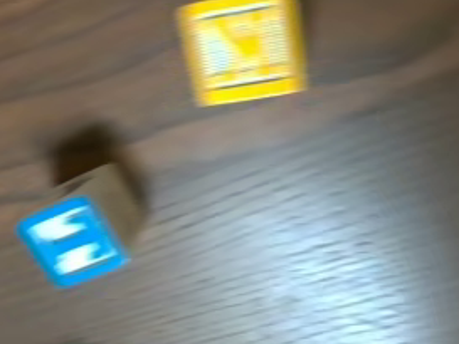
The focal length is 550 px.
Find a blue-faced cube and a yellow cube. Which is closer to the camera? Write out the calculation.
Blue-faced cube: pixel (76, 234), depth ≈ 19.2 cm
Yellow cube: pixel (241, 27), depth ≈ 15.6 cm
Comparison: 15.6 < 19.2
Closer to the camera: yellow cube
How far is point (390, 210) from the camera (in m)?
0.208
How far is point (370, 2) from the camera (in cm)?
17.8
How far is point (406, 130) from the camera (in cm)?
19.5
